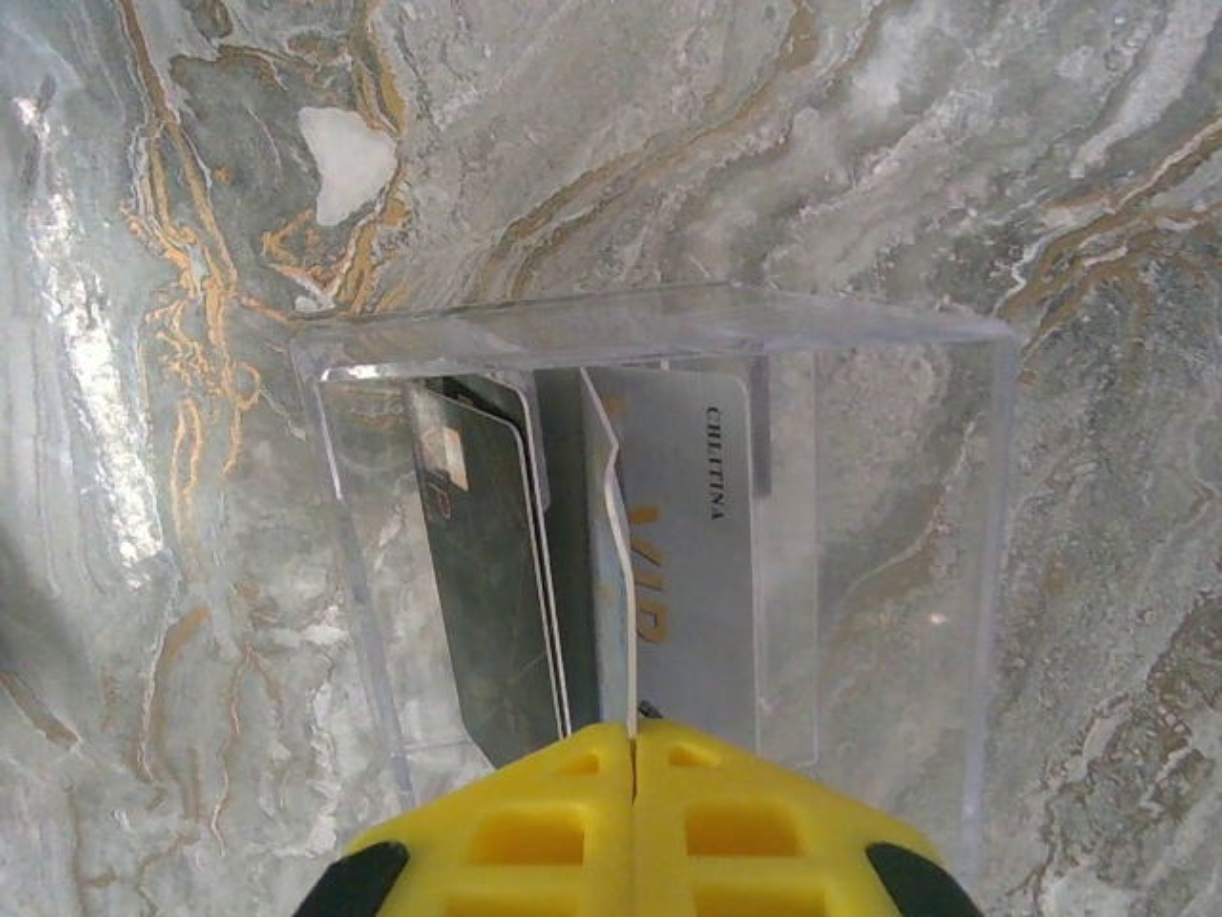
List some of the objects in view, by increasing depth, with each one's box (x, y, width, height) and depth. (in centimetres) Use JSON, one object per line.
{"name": "dark green card", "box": [407, 386, 154, 380], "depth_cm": 12.8}
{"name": "clear plastic box", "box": [294, 285, 724, 596], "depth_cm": 16.9}

